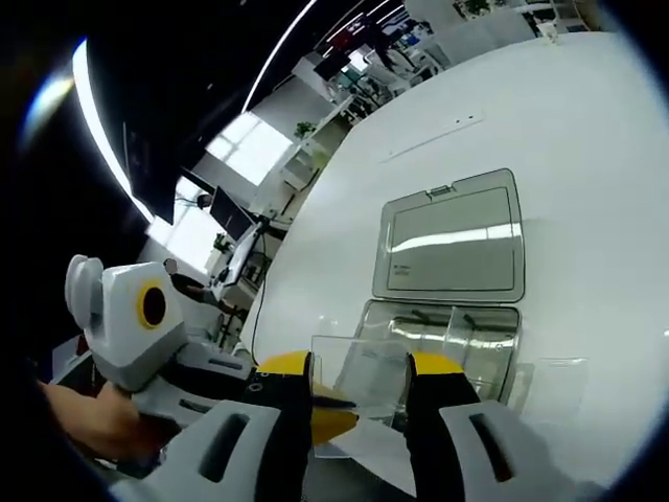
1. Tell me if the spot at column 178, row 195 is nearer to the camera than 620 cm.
Yep.
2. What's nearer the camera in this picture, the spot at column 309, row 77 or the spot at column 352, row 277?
The spot at column 352, row 277.
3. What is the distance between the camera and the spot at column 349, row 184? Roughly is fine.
64 cm.
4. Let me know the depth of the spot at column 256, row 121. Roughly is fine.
418 cm.
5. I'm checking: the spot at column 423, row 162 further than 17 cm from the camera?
Yep.
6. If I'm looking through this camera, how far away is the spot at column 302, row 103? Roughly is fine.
463 cm.
